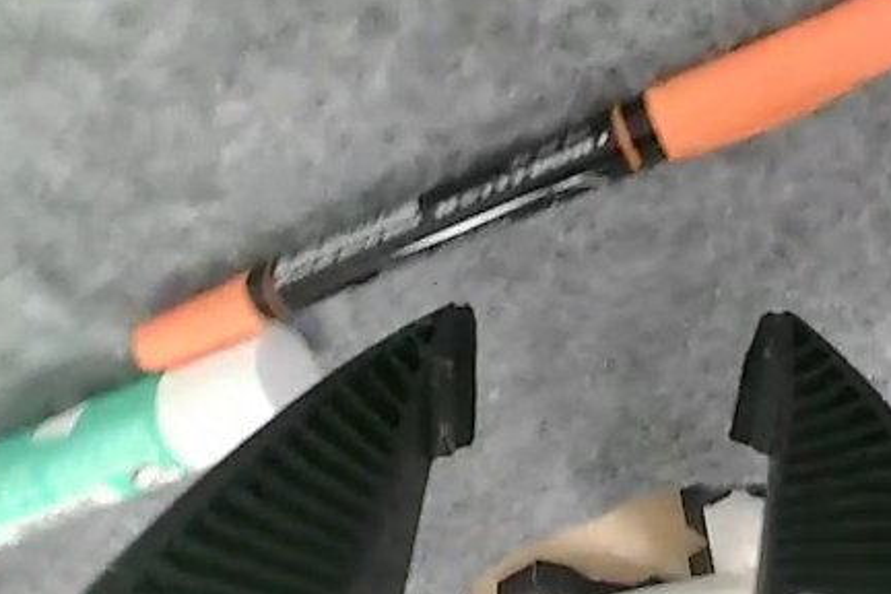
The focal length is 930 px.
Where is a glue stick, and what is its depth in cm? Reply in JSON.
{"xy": [104, 456], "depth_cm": 16.4}
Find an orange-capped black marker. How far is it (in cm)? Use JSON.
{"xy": [537, 174], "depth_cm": 14.8}
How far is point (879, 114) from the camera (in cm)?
15.1
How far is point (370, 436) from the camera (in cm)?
10.3
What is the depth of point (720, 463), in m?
0.191
